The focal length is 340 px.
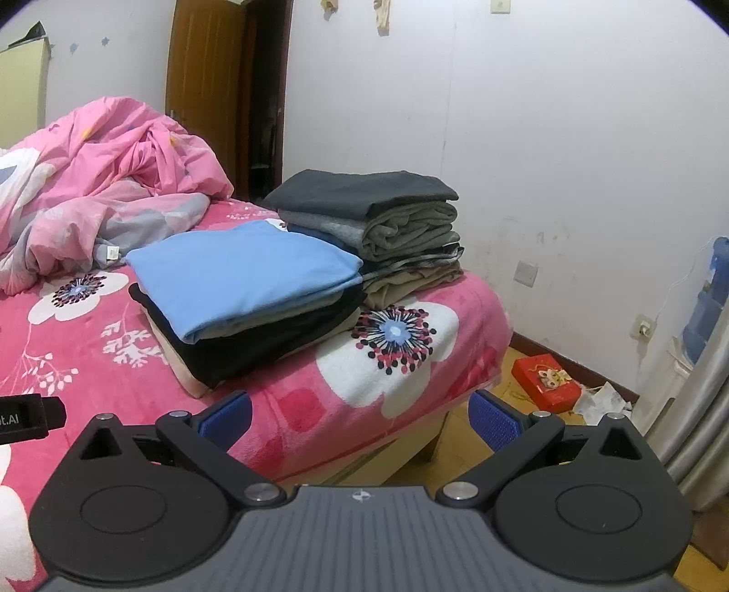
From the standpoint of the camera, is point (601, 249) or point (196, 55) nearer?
point (601, 249)

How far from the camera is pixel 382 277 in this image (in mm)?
494

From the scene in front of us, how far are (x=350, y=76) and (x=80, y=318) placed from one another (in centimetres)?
167.2

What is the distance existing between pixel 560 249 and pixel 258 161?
2.744m

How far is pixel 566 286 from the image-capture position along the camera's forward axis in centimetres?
108.0

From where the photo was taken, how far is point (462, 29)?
97.8 centimetres

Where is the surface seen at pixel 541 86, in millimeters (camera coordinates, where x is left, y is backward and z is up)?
(-637, -885, 794)

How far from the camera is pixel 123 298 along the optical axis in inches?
19.25

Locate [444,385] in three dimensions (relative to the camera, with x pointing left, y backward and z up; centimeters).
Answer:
(-12.5, -50.3, -11.5)

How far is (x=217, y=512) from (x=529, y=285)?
133.1 cm

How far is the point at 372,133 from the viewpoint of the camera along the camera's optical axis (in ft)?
4.925

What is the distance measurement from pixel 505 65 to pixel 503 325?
3.425 feet

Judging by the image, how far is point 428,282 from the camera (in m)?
0.551

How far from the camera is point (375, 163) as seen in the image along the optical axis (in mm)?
1552

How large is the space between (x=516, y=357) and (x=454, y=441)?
0.582 metres

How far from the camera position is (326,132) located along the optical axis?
1.720m

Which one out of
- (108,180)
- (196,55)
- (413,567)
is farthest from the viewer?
(196,55)

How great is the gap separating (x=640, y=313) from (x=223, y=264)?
1.238 meters

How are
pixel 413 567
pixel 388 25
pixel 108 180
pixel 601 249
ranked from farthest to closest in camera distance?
1. pixel 388 25
2. pixel 601 249
3. pixel 108 180
4. pixel 413 567

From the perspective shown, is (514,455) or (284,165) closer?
(514,455)

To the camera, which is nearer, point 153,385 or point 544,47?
point 153,385

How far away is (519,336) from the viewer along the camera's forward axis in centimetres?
127.7

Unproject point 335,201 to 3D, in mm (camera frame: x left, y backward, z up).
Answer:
(38, -459, 153)
